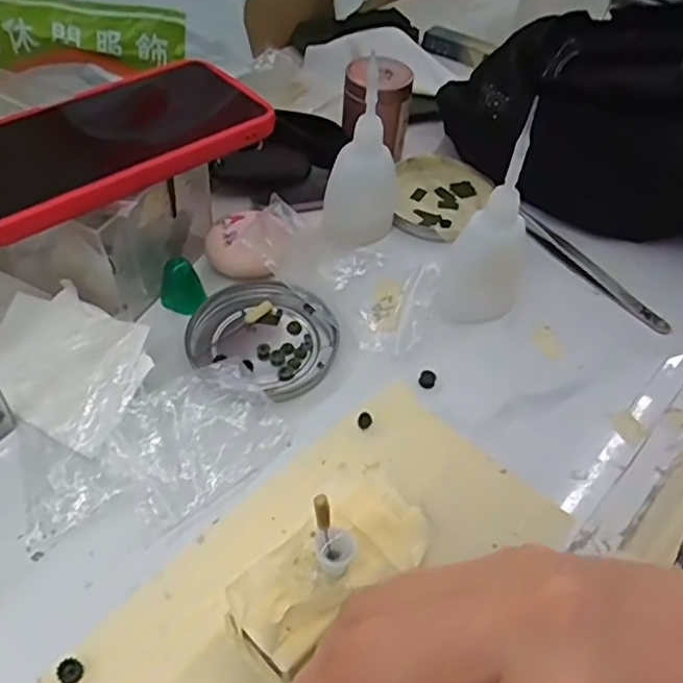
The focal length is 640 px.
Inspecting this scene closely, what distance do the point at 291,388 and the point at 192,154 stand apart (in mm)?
130

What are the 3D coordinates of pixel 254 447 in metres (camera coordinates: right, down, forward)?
(-0.041, 0.051, 0.307)

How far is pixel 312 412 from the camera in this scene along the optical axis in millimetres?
323

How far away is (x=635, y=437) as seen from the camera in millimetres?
328

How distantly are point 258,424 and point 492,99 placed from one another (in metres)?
0.264

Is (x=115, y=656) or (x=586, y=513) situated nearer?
(x=115, y=656)

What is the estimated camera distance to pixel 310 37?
0.572 m

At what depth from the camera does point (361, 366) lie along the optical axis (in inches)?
13.50

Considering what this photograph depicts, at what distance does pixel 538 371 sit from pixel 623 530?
0.094 metres

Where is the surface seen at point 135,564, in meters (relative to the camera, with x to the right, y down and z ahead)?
(-0.086, 0.093, 0.269)

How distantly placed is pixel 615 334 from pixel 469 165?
0.508ft

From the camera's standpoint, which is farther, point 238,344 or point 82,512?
point 238,344

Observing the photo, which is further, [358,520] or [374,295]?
[374,295]

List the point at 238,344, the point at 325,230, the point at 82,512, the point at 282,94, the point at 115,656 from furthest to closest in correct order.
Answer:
the point at 282,94 > the point at 325,230 > the point at 238,344 > the point at 82,512 > the point at 115,656

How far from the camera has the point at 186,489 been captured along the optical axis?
0.287 meters

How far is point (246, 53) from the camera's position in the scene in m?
0.465

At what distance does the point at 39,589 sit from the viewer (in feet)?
0.863

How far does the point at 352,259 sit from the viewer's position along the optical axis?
1.285 ft

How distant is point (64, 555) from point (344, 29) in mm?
490

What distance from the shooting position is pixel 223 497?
0.291m

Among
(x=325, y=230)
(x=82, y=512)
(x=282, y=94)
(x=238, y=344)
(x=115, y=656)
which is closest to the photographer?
(x=115, y=656)

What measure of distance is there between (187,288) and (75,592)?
16.4cm

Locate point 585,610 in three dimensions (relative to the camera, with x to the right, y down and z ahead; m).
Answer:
(0.050, 0.055, 0.132)
